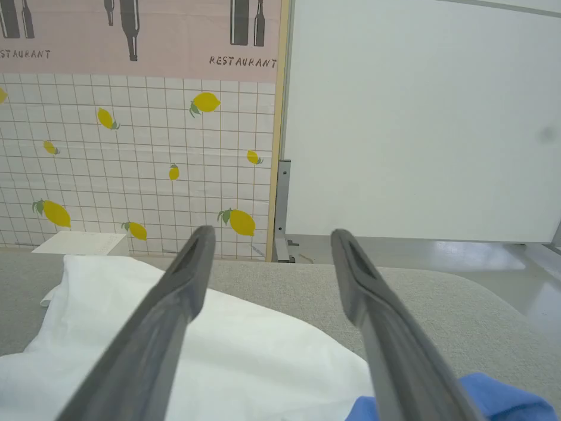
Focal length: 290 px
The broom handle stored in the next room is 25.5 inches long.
[request] Calculate the distance from the lemon-patterned wall seen at x=77, y=162 to the white panel seen at x=446, y=114. In cm, please. Just the number.
[reply] 116.5
[request] What distance separates the lemon-patterned wall seen at x=77, y=162 from the camera in cm? Just the number.
[reply] 81.8
[request] Please compare the spot at x=191, y=56 and the white panel seen at x=446, y=114 and say which is nearer to the camera.
[reply] spot at x=191, y=56
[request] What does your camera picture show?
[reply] It shows two dark gripper fingers above a grey surface with white and blue cloth on it, in front of a lemon-patterned backdrop and a plain white panel.
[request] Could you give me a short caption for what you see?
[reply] Gripper over white and blue cloth
[request] Identify the one closer to the camera: the spot at x=463, y=50 or the spot at x=292, y=365.
[reply] spot at x=292, y=365
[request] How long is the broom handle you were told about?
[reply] The broom handle is 25.5 inches long.
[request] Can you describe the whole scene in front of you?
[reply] Two dark gripper fingers reach over a grey surface where a white cloth is spread out, with some blue fabric at the lower right. Behind it on the left is a white grid-patterned backdrop with yellow lemons and a pink band showing bottles and the word RESTAURANT. A large plain white panel stands on the right, with a shiny grey floor visible below it.
